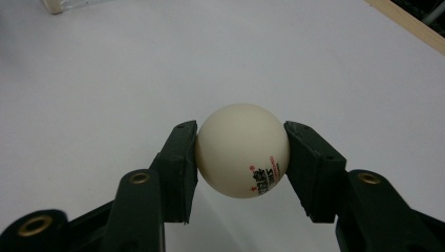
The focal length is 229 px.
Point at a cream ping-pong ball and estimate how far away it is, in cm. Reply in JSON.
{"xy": [241, 150], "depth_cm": 6.8}
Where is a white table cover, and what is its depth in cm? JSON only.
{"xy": [106, 79], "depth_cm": 19.1}
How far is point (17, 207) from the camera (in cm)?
13.7
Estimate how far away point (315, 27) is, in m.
0.272
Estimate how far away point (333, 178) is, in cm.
6.7
